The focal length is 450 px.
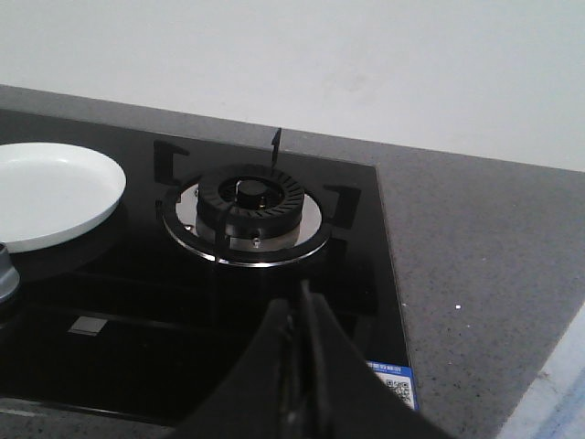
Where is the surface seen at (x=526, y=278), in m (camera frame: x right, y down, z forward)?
(0.244, 0.071, 0.467)

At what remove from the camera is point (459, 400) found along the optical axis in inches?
12.93

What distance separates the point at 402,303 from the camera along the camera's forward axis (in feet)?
1.34

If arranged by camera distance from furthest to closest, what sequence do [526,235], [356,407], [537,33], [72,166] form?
[537,33], [526,235], [72,166], [356,407]

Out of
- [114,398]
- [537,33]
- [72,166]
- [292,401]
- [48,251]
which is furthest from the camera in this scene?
[537,33]

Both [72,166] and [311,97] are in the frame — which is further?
[311,97]

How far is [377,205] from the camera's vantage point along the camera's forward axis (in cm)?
54.4

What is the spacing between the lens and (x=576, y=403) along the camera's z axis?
1.113ft

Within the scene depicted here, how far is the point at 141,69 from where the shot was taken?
2.257 ft

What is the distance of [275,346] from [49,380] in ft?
0.88

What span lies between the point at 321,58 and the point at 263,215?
333mm

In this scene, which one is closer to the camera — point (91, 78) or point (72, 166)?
point (72, 166)

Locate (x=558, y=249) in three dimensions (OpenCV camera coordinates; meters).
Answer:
(0.310, 0.046, 0.524)

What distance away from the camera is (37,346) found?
31.1 cm

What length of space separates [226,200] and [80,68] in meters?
0.41

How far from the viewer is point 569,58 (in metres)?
0.64

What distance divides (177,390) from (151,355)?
0.04 metres

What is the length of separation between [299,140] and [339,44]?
0.15 metres

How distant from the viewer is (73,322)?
33.3 cm

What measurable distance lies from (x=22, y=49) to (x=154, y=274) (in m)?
0.51

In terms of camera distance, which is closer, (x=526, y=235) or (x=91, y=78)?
(x=526, y=235)

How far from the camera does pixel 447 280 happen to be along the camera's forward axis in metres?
0.45

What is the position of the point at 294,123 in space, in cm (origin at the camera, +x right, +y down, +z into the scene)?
(0.8, -13.8, 72.2)
